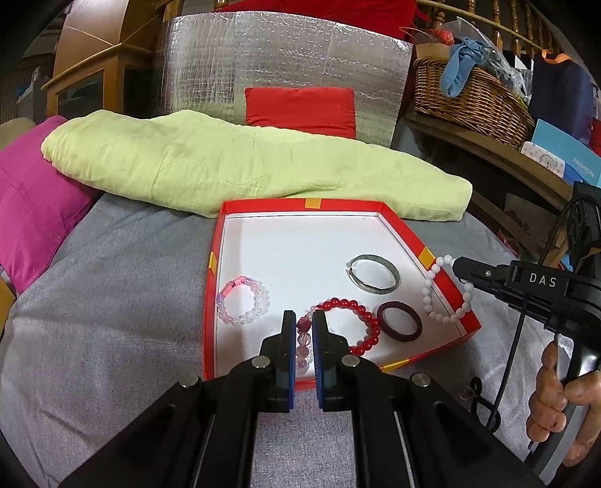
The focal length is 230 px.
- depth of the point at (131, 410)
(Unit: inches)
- 4.5 inches.
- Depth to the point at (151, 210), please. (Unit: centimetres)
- 31.5 centimetres.
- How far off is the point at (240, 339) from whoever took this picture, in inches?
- 7.2 inches.
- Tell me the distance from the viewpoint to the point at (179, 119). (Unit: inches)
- 17.8 inches.
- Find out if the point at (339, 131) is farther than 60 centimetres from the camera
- Yes.
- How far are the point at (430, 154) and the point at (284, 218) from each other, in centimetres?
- 98.2 centimetres.
